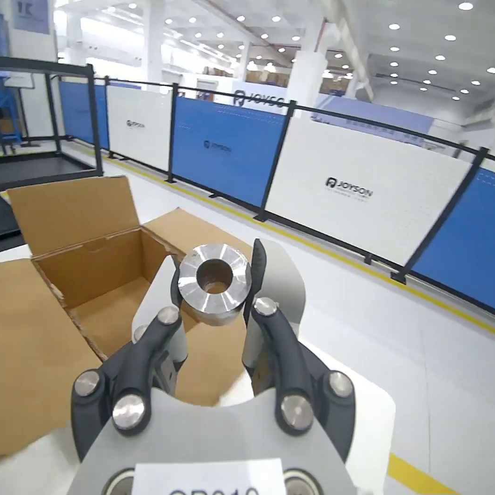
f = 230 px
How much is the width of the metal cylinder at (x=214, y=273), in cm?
3.4
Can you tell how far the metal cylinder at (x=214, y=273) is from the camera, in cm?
11.9
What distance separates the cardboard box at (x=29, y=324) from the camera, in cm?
27.5
